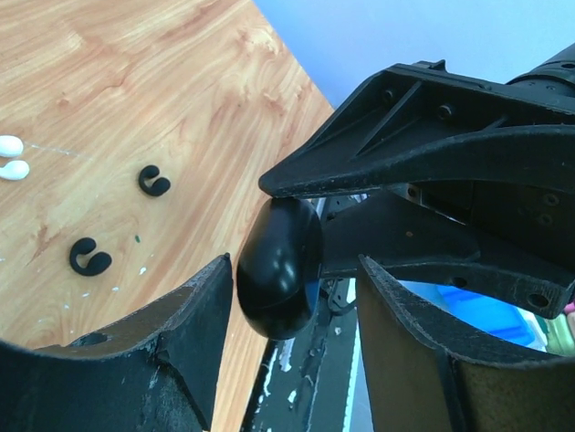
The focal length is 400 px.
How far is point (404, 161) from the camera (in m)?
0.142
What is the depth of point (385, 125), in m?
0.159
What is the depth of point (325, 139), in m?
0.169
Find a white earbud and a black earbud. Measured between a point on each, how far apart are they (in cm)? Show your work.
White earbud: pixel (4, 146), depth ≈ 24.2 cm
Black earbud: pixel (100, 260), depth ≈ 26.5 cm
Offset in the image plane ≈ 8.8 cm
Depth offset = 26.5 − 24.2 = 2.3 cm
Total distance = √(offset in the image plane² + depth offset²) = √(8.8² + 2.3²) = 9.1 cm
